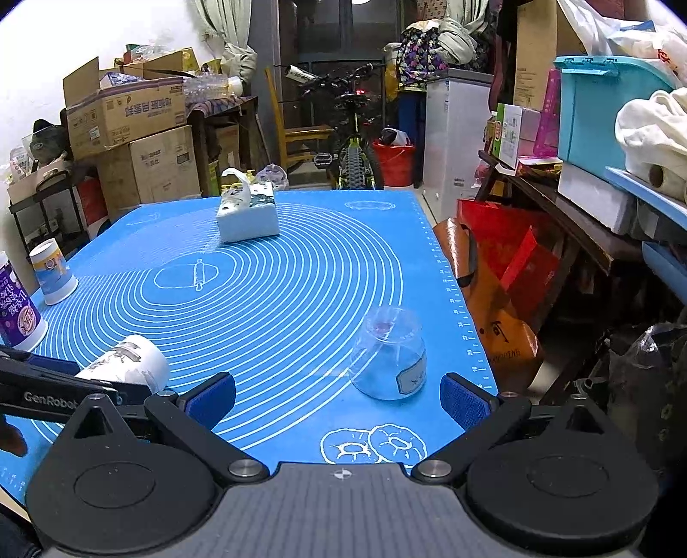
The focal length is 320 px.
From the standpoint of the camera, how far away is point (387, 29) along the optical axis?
2298 millimetres

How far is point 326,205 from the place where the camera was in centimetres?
58.6

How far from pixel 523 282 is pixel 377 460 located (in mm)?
757

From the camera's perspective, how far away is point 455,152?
53.11 inches

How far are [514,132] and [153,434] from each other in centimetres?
112.9

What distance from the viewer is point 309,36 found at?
2353 mm

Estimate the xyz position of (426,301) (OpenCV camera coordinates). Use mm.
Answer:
(91, -1, 337)

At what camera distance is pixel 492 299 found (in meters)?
0.688

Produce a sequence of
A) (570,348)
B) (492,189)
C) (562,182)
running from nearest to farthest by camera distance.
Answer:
(562,182) → (570,348) → (492,189)

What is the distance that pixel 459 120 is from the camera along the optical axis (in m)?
1.251

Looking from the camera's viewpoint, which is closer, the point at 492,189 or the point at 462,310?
the point at 462,310

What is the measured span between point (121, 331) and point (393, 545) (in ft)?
1.218

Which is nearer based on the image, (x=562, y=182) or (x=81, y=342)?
(x=81, y=342)

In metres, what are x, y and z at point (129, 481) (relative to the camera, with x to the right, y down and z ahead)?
(-0.040, 0.034, 0.044)

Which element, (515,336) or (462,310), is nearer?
(462,310)

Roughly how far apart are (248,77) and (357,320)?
2076 millimetres

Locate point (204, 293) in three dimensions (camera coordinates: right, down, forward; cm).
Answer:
(-16.4, -1.0, 36.1)

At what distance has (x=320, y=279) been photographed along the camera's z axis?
0.377 meters

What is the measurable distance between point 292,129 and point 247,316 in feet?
7.209

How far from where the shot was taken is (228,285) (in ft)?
1.224

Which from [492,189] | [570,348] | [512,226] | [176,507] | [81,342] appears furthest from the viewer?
[492,189]

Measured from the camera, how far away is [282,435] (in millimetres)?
213

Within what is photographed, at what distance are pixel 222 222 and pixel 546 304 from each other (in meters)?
0.708
